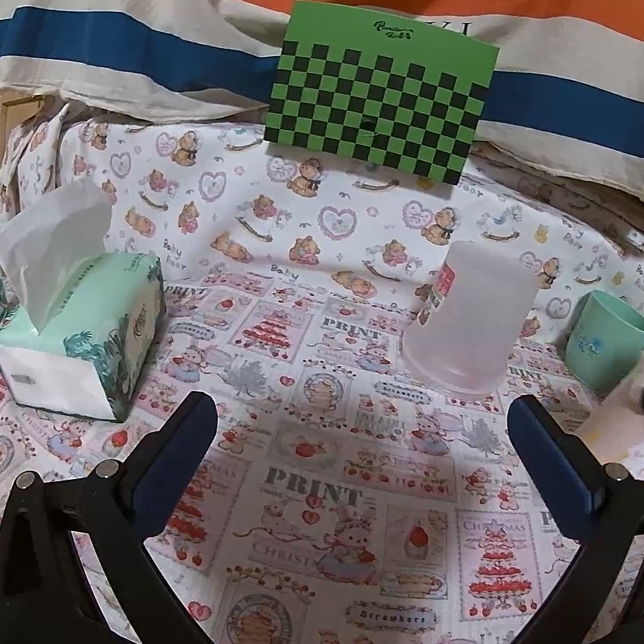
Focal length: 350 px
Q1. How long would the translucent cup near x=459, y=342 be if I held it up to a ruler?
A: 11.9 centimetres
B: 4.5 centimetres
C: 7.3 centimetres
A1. A

